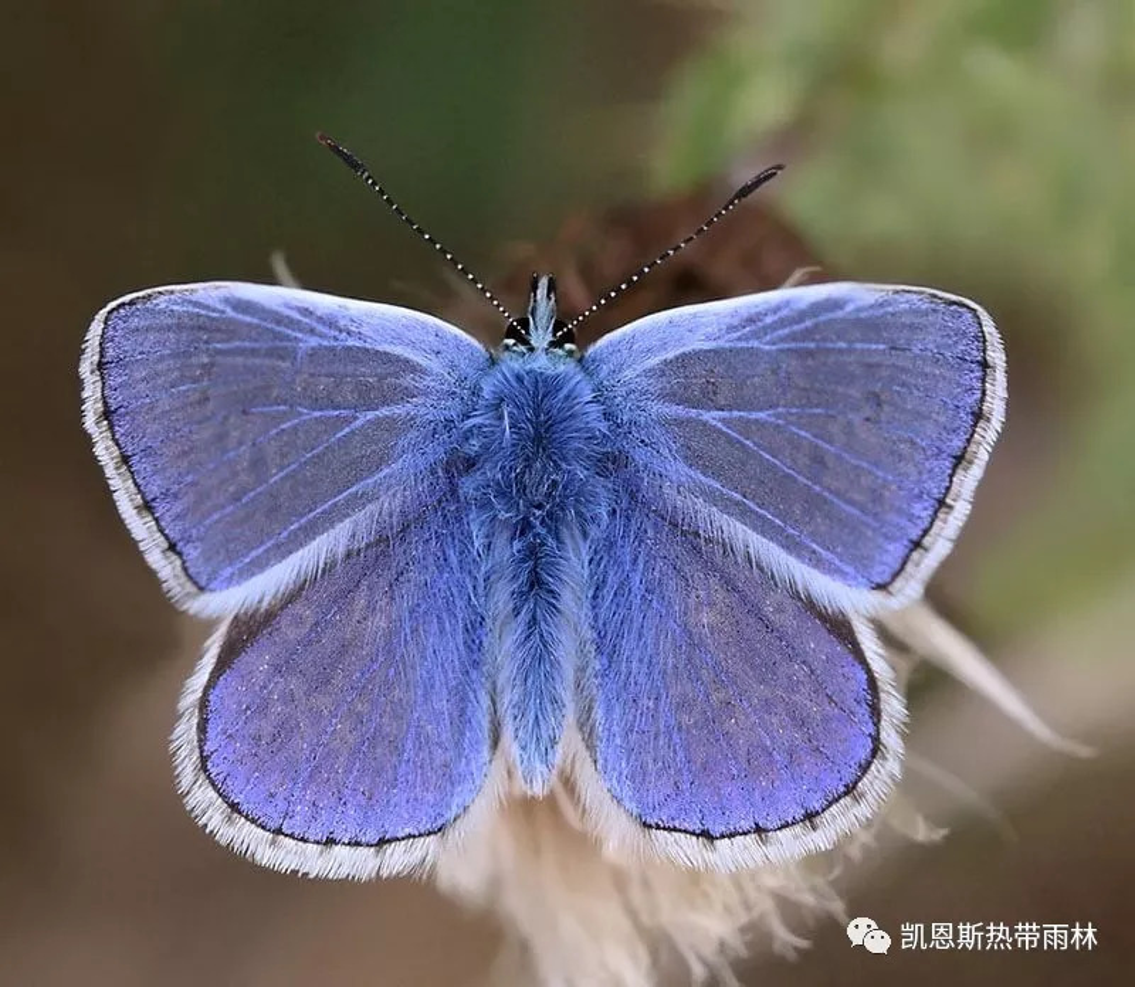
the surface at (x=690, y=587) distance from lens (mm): 63
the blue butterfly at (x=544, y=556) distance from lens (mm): 65
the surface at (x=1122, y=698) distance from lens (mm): 86
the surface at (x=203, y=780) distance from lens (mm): 62
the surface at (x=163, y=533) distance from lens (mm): 60
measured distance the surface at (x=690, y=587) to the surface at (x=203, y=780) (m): 0.02
